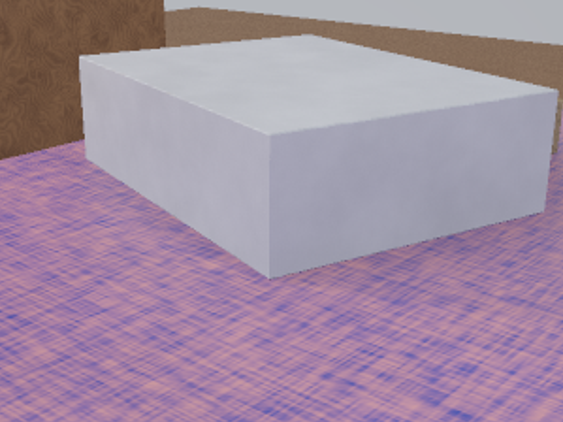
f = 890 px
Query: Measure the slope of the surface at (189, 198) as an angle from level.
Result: 90 deg
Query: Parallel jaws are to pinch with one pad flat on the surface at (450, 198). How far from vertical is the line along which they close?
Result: 90 deg
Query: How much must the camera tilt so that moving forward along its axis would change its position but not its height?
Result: 19 deg
